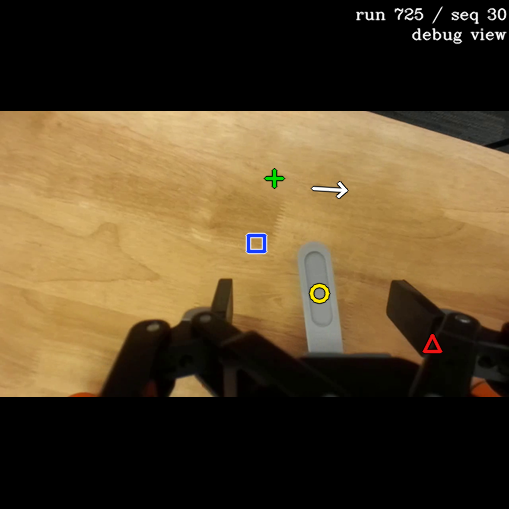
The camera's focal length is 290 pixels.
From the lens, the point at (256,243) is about 25.1 cm away.
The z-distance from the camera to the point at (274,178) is 25.2 cm.
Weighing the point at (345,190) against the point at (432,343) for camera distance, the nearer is the point at (432,343).
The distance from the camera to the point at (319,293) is 15.8 cm.
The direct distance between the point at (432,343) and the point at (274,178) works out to 18.9 cm.
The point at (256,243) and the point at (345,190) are 9.1 cm apart.
